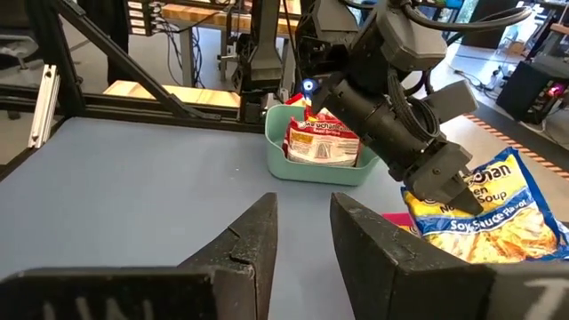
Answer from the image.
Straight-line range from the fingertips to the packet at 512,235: 29.9 cm.
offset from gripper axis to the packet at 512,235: Right: 22.5 cm, down: 12.2 cm.
